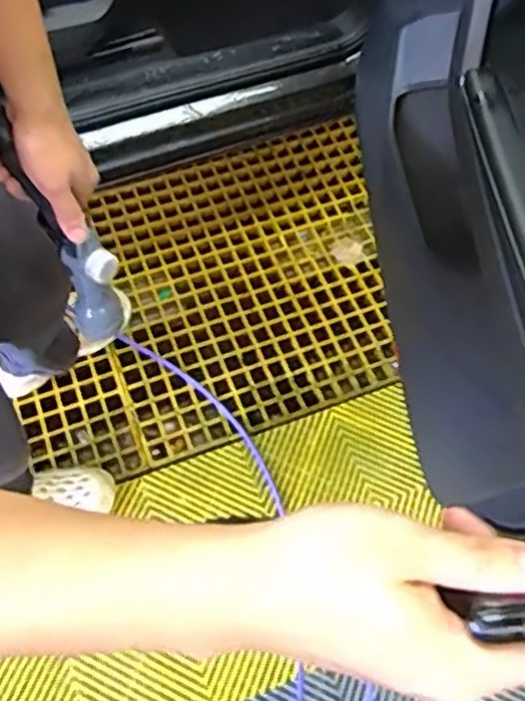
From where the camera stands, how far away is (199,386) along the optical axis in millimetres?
1450

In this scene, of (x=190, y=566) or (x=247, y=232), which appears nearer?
(x=190, y=566)

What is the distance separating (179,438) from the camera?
1.413 meters

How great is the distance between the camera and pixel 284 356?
1.493 meters

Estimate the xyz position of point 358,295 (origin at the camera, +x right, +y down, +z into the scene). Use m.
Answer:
(0.209, -0.128, 1.581)

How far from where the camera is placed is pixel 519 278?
611 millimetres

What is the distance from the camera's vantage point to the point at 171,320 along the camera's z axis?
150.1 cm

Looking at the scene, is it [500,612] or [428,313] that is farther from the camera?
[428,313]

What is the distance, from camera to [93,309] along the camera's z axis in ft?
2.331

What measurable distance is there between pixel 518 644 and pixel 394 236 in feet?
2.428

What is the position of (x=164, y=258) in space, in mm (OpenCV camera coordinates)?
(-219, -209, 1556)

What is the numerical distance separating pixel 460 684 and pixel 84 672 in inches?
42.03

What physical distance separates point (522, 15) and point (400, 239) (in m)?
0.320

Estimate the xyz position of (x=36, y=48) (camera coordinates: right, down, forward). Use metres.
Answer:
(-0.177, -0.236, 0.516)

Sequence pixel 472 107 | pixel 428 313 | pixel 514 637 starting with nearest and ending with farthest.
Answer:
pixel 514 637
pixel 472 107
pixel 428 313

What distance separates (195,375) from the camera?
4.795 feet

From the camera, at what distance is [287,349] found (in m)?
1.503

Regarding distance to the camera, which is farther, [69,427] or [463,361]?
[69,427]

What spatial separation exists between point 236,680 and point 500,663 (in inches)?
41.05

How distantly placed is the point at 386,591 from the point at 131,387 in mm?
1175

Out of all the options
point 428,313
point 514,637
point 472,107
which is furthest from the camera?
point 428,313

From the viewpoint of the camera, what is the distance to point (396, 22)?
3.275 ft

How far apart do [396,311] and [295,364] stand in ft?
1.742
